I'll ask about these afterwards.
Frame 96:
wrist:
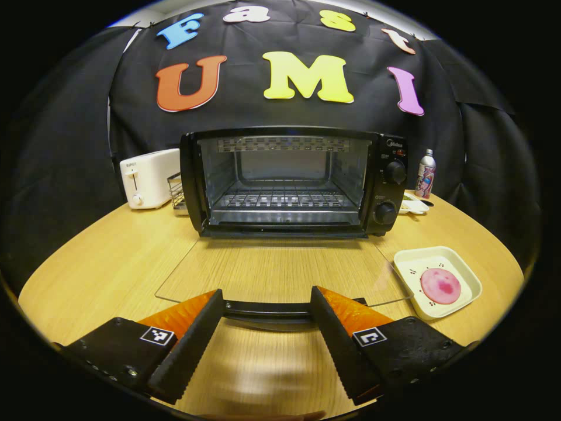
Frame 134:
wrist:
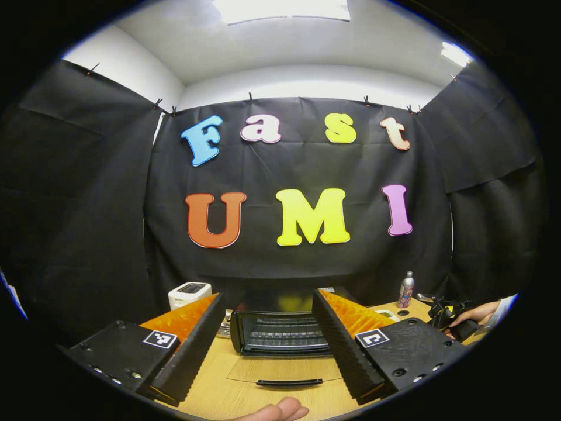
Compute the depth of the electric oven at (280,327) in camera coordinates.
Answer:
The electric oven at (280,327) has a depth from the camera of 46.7 centimetres.
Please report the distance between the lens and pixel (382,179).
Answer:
The camera is separated from pixel (382,179) by 81.9 centimetres.
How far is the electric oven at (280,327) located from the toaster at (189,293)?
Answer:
Measured point to point, the electric oven at (280,327) and the toaster at (189,293) are 32.3 centimetres apart.
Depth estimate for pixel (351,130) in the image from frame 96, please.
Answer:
Measured from the camera, pixel (351,130) in the image from frame 96 is 21.0 centimetres away.
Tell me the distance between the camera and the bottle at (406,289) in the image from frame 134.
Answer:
Relative to the camera, the bottle at (406,289) in the image from frame 134 sits at a depth of 51.9 centimetres.
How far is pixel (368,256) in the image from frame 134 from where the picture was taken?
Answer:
The estimated depth of pixel (368,256) in the image from frame 134 from the camera is 73.8 centimetres.
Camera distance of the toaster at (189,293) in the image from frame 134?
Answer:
The estimated depth of the toaster at (189,293) in the image from frame 134 from the camera is 51.4 centimetres.
